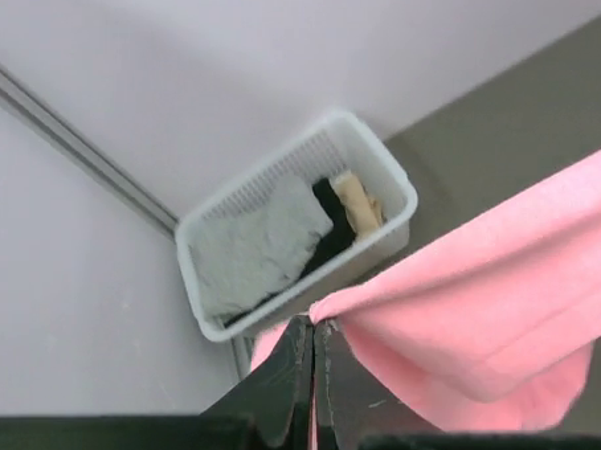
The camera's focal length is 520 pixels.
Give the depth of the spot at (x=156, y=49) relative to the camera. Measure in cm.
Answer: 69.0 centimetres.
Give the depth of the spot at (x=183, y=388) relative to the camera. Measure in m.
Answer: 0.681 metres.
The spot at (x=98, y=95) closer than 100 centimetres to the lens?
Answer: Yes.
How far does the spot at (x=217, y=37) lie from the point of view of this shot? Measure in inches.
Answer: 27.6 inches.
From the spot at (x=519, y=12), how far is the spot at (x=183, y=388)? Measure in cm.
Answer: 73.4 centimetres.
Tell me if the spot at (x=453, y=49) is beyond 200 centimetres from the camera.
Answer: No.
